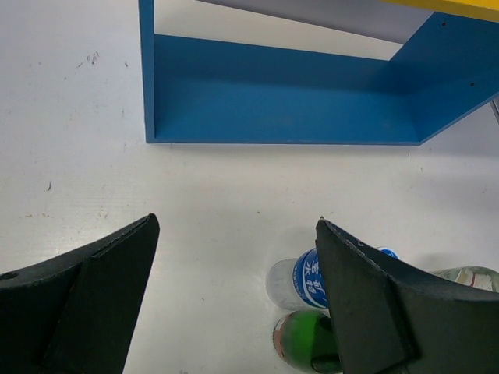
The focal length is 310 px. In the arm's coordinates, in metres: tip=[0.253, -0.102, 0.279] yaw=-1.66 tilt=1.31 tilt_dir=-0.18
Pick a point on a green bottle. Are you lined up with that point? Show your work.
Green bottle: at (304, 335)
Going straight down, the gripper lands at: (182, 284)
Offset right in the picture ≈ 0.124 m
Offset up in the picture ≈ -0.056 m
Picture right, in the arm's axes = (cos(yaw), sin(yaw)) = (cos(-1.66), sin(-1.66)) = (-0.089, -0.996)
Picture up, in the arm's axes = (-sin(yaw), cos(yaw)) = (0.996, -0.089)
Move = offset right × picture right + offset up × picture up = 0.124 × (-0.089, -0.996) + (-0.056) × (0.996, -0.089) = (-0.067, -0.119) m
New position = tip + move = (0.253, -0.102) + (-0.067, -0.119) = (0.186, -0.221) m
Length of the move = √((-0.067)² + (-0.119)²) = 0.137 m
Lined up (within 0.02 m)? 0.137 ≥ 0.02, so no
